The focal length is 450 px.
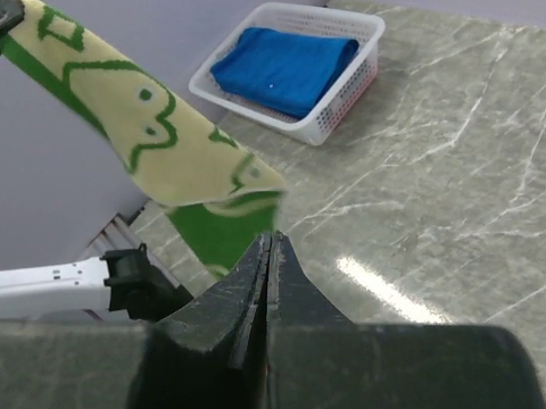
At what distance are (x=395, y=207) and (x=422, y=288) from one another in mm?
134

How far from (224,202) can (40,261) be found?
2.394ft

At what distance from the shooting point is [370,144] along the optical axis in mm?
750

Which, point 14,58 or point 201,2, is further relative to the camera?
point 201,2

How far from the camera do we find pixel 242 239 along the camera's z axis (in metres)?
0.33

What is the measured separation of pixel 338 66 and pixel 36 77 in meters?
0.50

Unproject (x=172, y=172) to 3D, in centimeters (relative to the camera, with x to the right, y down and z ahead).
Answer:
(-7.4, -2.4, 33.0)

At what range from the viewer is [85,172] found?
0.89m

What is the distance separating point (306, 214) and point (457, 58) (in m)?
0.38

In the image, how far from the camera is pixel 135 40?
0.84 m

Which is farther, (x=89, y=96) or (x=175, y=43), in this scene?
(x=175, y=43)

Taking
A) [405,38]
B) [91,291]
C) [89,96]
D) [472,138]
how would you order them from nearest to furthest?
[89,96]
[91,291]
[472,138]
[405,38]

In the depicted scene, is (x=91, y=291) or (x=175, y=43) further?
(x=175, y=43)

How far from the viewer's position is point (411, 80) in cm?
78.1

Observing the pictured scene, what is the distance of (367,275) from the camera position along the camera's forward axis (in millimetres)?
632

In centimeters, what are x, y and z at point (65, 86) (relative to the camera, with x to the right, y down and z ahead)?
(-15.4, -8.8, 33.3)

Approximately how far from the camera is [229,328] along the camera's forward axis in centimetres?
7.3

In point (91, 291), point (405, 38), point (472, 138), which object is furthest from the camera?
point (405, 38)

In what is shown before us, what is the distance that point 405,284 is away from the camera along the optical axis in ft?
1.97

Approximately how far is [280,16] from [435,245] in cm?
59.2

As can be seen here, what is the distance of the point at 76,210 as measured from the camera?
2.981 feet

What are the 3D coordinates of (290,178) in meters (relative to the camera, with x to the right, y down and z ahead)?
(0.032, -0.046, 0.794)
